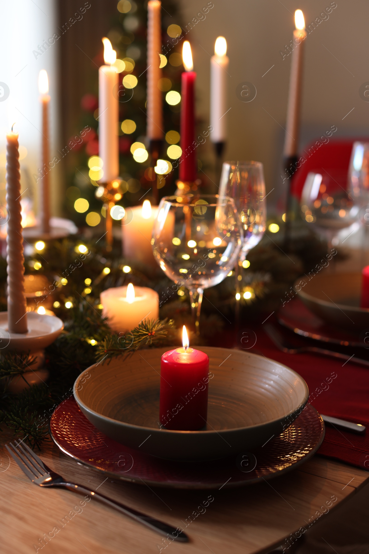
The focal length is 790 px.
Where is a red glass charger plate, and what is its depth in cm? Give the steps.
Position in the image: (185, 472)
Endpoints: (61, 450), (308, 456)
Apparent span = √((308 − 61)² + (456 − 450)²) = 247 px
Actual span ≈ 23.4 cm
Distance from the camera = focal length × actual span / apparent span = 790 × 23.4 / 247 = 74.8 cm
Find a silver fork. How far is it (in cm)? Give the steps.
Position in the image: (56, 480)
Endpoints: (6, 449), (187, 540)
Apparent span = √((187 − 6)² + (540 − 449)²) = 203 px
Actual span ≈ 19.1 cm
Distance from the camera = focal length × actual span / apparent span = 790 × 19.1 / 203 = 74.3 cm
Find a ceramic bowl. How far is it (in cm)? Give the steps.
Position in the image: (229, 407)
Endpoints: (78, 403), (306, 401)
Apparent span = √((306 − 78)² + (403 − 401)²) = 228 px
Actual span ≈ 23.4 cm
Distance from the camera = focal length × actual span / apparent span = 790 × 23.4 / 228 = 81.1 cm
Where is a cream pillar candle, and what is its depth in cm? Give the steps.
Position in the image: (14, 243)
Endpoints: (13, 133), (17, 331)
Apparent span = √((17 − 13)² + (331 − 133)²) = 198 px
Actual span ≈ 21.7 cm
Distance from the camera = focal length × actual span / apparent span = 790 × 21.7 / 198 = 86.6 cm
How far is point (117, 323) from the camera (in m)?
0.990
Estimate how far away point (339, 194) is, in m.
1.270
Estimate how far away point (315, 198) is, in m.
1.270
